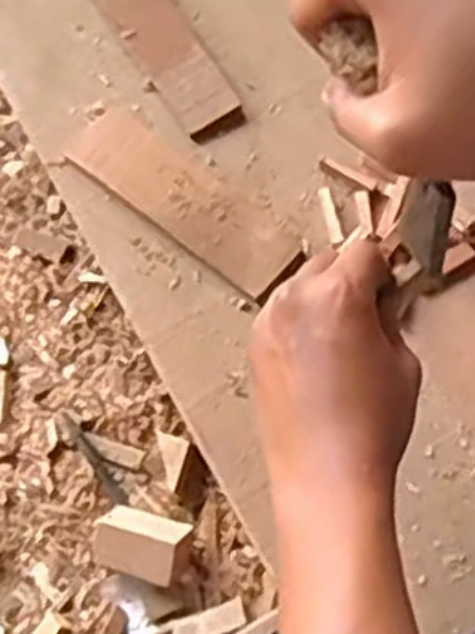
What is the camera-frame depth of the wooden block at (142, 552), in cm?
62.7
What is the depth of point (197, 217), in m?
0.68
